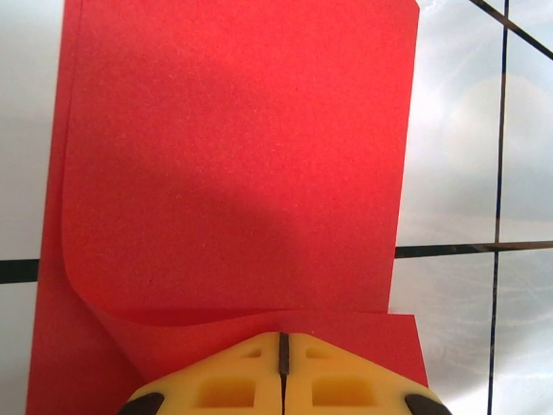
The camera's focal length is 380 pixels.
Along the camera's viewing axis, pixel column 133, row 235 is 7.6 centimeters out.
The distance from pixel column 267, row 106 to pixel column 461, row 134 is 9.1 centimeters.
From the lens, pixel column 72, row 113 is about 6.9 centimeters away.
Going straight from pixel column 72, row 113 to pixel column 206, row 55 covers 3.1 centimeters.
In the comparison between pixel column 454, row 229 and pixel column 154, row 98, the closer to the camera is pixel column 154, row 98.
